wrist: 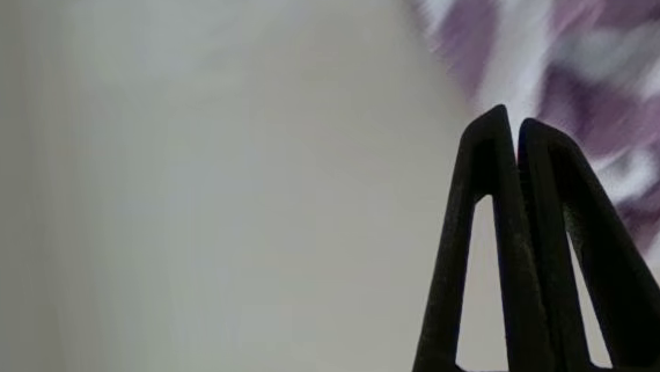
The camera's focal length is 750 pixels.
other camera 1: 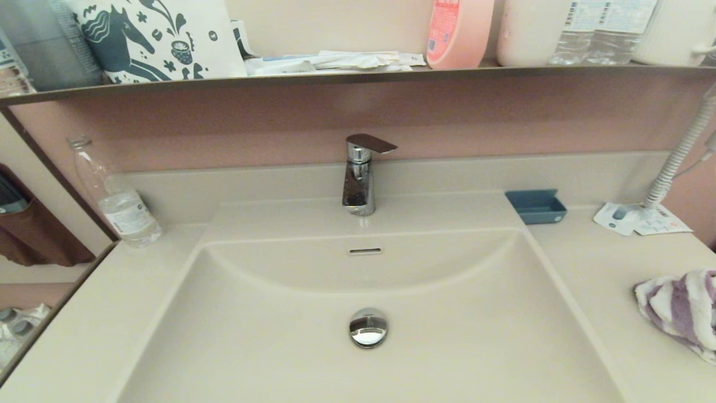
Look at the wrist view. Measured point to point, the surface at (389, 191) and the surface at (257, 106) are 5.8 cm apart.
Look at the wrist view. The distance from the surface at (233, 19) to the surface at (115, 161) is 6.7 cm.
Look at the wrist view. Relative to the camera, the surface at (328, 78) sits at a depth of 28.2 cm.
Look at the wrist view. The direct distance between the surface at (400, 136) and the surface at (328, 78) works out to 3.4 cm.
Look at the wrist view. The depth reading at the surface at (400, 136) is 28.5 cm.
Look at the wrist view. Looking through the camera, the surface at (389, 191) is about 28.8 cm away.
